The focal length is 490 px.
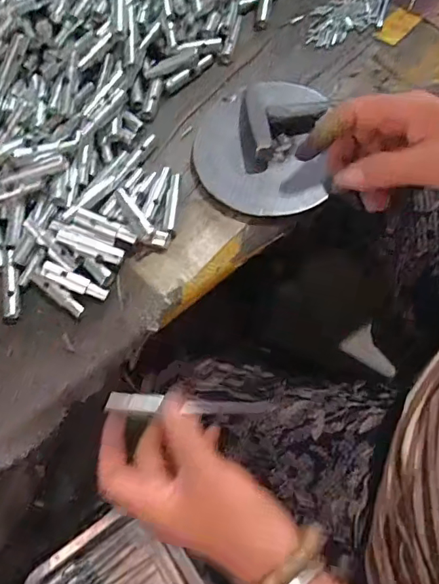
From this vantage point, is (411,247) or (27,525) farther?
(27,525)

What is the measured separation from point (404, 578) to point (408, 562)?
1.2cm

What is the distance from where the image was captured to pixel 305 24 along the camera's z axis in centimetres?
44.0

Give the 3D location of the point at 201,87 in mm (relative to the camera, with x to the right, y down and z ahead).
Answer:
(-16, -183, 424)

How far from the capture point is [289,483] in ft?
1.51

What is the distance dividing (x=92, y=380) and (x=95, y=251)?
0.09 m

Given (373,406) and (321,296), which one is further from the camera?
(321,296)

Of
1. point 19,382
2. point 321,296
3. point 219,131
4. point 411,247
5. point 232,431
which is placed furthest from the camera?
point 321,296

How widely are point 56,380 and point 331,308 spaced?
2.244ft

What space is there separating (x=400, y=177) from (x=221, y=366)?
25.6 cm

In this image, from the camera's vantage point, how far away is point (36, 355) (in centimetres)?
35.6

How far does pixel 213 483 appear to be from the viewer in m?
0.34

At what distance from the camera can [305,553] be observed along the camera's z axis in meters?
0.31

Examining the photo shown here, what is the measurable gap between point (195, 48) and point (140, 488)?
0.36 meters

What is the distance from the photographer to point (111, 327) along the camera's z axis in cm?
35.7

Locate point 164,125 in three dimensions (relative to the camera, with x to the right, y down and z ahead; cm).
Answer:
(-4.7, -14.3, 40.8)

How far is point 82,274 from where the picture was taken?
36.8cm

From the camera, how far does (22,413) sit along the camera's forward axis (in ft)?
1.14

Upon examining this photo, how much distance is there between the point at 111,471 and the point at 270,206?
223mm

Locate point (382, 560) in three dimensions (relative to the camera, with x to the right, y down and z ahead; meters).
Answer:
(0.130, 0.212, 0.408)

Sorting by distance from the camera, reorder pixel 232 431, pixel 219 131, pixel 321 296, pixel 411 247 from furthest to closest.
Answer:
1. pixel 321 296
2. pixel 411 247
3. pixel 232 431
4. pixel 219 131

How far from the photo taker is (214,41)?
1.394 feet

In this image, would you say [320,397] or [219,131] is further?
[320,397]
